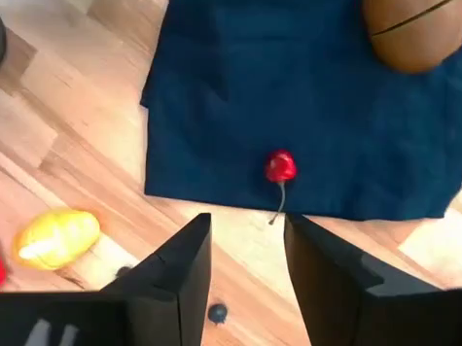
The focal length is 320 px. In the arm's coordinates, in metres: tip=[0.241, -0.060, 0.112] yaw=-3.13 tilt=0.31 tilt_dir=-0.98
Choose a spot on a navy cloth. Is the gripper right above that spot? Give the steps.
Navy cloth: pixel (270, 80)
Going straight down, the gripper lands at: (266, 180)
Error right in the picture ≈ 0.003 m
Error up in the picture ≈ 0.070 m
Picture right, in the arm's axes = (cos(yaw), sin(yaw)) = (cos(-3.13), sin(-3.13)) = (-1.000, -0.012)
Picture up, in the arm's axes = (-sin(yaw), cos(yaw)) = (0.012, -1.000)
Move = error right * picture right + error up * picture up = 0.003 * (-1.000, -0.012) + 0.070 * (0.012, -1.000) = (-0.002, -0.070) m
Goal = tip + move = (0.241, -0.060) + (-0.002, -0.070) = (0.239, -0.130) m
Distance to move = sqrt((-0.002)^2 + (-0.070)^2) = 0.070 m
Lined up (within 0.02 m)? 0.070 >= 0.02, so no
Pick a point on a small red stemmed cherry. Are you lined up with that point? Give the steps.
Small red stemmed cherry: pixel (281, 170)
Going straight down, the gripper lands at: (266, 180)
Error right in the picture ≈ 0.010 m
Error up in the picture ≈ 0.009 m
Picture right, in the arm's axes = (cos(yaw), sin(yaw)) = (cos(-3.13), sin(-3.13)) = (-1.000, -0.012)
Picture up, in the arm's axes = (-sin(yaw), cos(yaw)) = (0.012, -1.000)
Move = error right * picture right + error up * picture up = 0.010 * (-1.000, -0.012) + 0.009 * (0.012, -1.000) = (-0.010, -0.009) m
Goal = tip + move = (0.241, -0.060) + (-0.010, -0.009) = (0.231, -0.069) m
Distance to move = sqrt((-0.010)^2 + (-0.009)^2) = 0.013 m
Lined up (within 0.02 m)? 0.013 < 0.02, so yes
